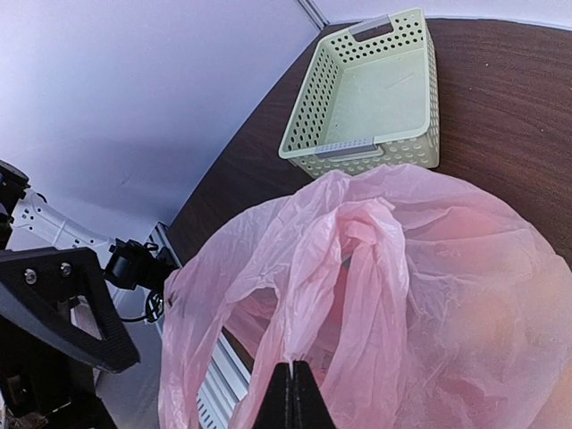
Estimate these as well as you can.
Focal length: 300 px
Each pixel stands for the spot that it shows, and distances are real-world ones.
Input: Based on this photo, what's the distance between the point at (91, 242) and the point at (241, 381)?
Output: Around 33.1 cm.
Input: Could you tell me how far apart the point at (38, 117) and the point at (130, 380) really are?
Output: Around 59.5 cm.
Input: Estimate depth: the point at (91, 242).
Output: Around 43.5 cm.
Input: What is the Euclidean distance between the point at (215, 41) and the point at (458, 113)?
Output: Around 56.9 cm.
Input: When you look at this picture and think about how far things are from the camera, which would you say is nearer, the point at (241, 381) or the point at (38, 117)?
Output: The point at (241, 381).
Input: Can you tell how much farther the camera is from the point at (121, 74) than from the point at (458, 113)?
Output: Around 18.8 cm.
